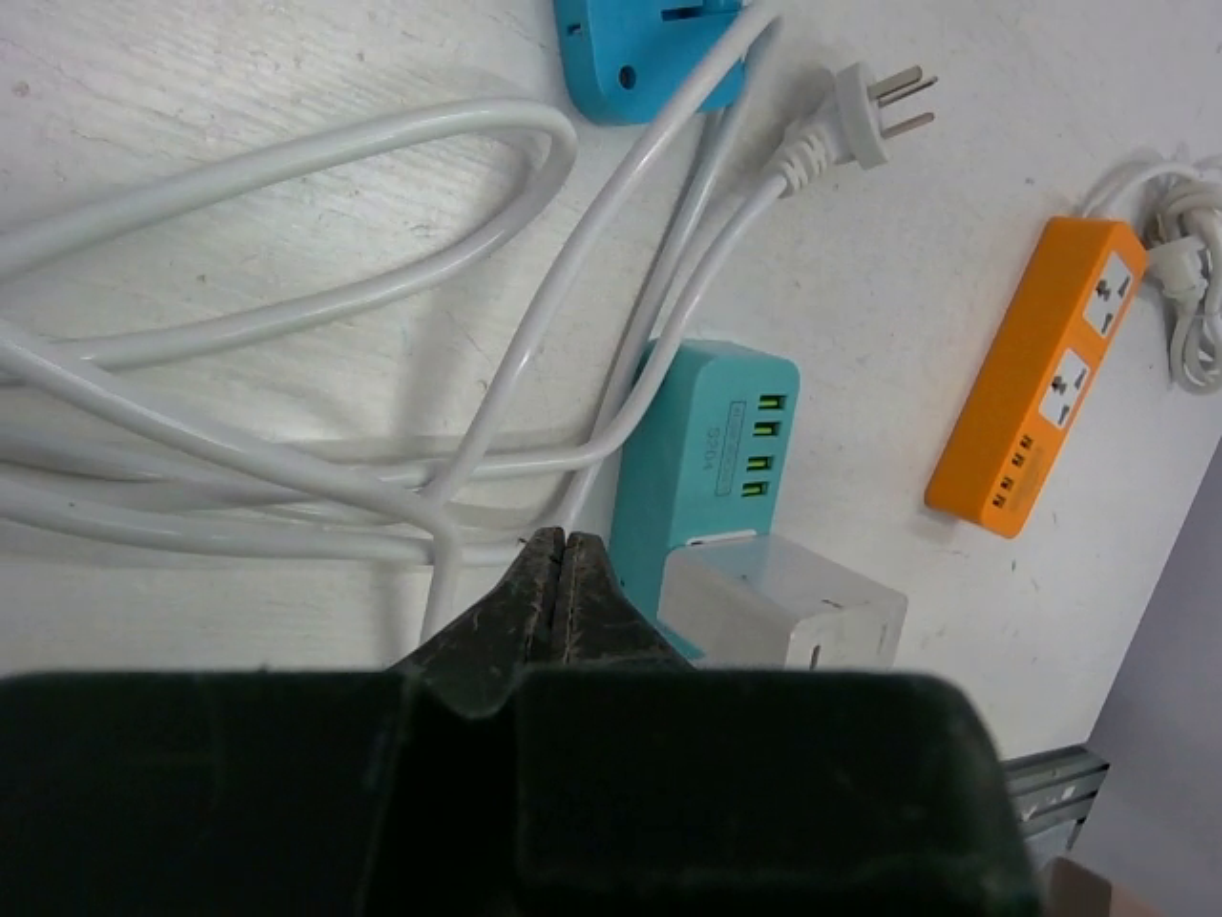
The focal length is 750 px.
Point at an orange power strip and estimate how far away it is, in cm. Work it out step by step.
Location: (1079, 285)
Edges: (972, 520), (1108, 220)
Size in the image = √((1108 − 972)² + (520 − 220)²) = 329 px
Physical size ≈ 15.4 cm
Distance from the camera = focal length × physical size / size in the image = 750 × 15.4 / 329 = 35.1 cm
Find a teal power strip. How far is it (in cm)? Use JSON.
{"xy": [701, 463], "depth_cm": 24.4}
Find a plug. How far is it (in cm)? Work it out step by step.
Location: (846, 132)
Edges: (789, 181), (918, 67)
Size in the image = √((918 − 789)² + (181 − 67)²) = 172 px
Physical size ≈ 5.4 cm
Distance from the camera = focal length × physical size / size in the image = 750 × 5.4 / 172 = 23.5 cm
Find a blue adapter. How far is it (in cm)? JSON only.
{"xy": [631, 52], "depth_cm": 20.3}
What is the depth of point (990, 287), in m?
0.358
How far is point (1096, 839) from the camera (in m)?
0.691
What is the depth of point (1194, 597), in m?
0.645
